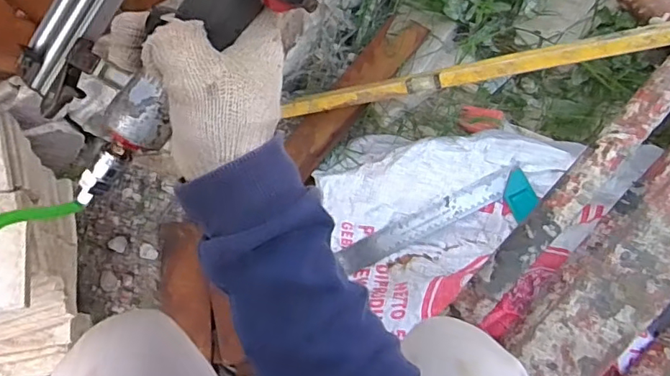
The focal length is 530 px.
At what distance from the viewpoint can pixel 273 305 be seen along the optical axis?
34.8cm

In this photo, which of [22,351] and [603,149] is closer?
[603,149]

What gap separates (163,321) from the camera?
0.541 meters

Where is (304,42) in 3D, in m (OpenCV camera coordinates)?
(-0.050, -0.245, 0.880)

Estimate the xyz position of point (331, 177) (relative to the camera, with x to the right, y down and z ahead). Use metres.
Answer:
(-0.005, -0.017, 0.794)

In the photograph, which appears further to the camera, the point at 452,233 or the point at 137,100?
the point at 452,233

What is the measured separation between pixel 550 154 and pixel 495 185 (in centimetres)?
8.7

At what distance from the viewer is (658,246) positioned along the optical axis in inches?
22.56

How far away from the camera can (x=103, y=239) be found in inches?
32.49

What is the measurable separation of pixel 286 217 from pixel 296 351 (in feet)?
0.295

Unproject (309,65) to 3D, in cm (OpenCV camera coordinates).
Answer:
(-4.3, -21.3, 91.0)

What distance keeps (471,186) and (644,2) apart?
315 millimetres

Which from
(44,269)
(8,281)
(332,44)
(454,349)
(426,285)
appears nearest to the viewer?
(454,349)

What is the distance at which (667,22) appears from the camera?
2.031ft

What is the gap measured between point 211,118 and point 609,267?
1.569 feet

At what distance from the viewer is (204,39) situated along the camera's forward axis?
307 mm

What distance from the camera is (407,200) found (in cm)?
76.1

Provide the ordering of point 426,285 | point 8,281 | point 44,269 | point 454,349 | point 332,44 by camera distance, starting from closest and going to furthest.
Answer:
point 454,349 < point 8,281 < point 44,269 < point 426,285 < point 332,44

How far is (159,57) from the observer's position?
30.4 cm

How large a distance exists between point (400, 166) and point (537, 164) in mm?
192

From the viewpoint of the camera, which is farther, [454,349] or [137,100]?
[454,349]

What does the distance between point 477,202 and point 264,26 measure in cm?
48.7

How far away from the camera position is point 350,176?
0.792 m
